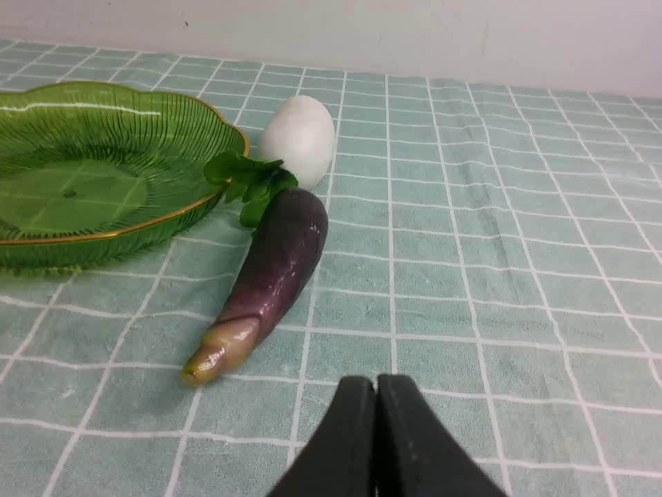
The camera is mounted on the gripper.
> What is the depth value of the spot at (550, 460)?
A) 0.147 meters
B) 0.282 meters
B) 0.282 meters
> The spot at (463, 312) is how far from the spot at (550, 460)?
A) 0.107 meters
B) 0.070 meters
A) 0.107 meters
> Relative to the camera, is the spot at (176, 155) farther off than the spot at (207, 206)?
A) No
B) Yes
B) Yes
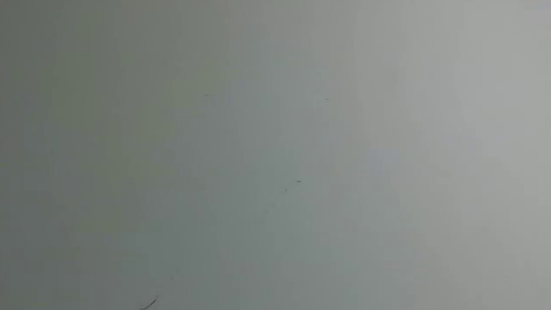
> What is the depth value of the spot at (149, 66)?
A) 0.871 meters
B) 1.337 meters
A) 0.871 meters
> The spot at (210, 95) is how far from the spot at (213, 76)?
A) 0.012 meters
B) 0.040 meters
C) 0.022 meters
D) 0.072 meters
C) 0.022 meters
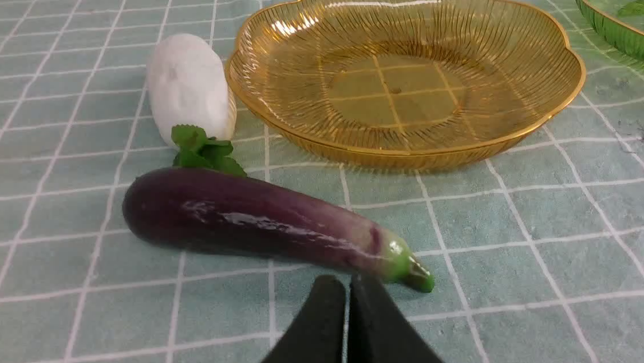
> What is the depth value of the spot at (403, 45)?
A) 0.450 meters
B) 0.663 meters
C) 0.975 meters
A) 0.450 meters
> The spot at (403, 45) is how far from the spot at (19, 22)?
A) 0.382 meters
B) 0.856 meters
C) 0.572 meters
A) 0.382 meters
